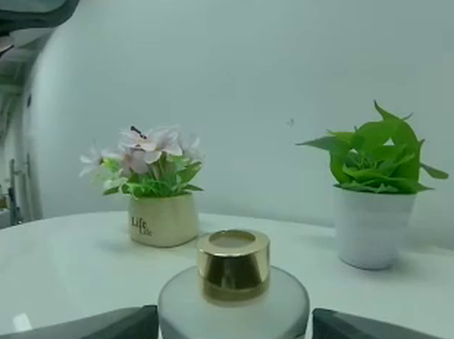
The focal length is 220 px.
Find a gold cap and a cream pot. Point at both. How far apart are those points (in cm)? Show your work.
Gold cap: at (234, 261), depth ~ 7.0 cm
Cream pot: at (160, 217), depth ~ 33.3 cm
Gap across the image ~ 11.1 cm
Depth gap = 33.3 - 7.0 = 26.3 cm
Distance = sqrt(gap across the image**2 + depth gap**2) = sqrt(11.1**2 + 26.3**2) = 28.5 cm
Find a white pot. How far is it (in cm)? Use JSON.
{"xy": [375, 226], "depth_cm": 23.1}
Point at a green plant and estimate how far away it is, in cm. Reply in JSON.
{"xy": [381, 154], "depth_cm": 22.1}
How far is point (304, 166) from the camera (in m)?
0.45
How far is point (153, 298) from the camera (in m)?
0.21
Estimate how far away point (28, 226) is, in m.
0.42
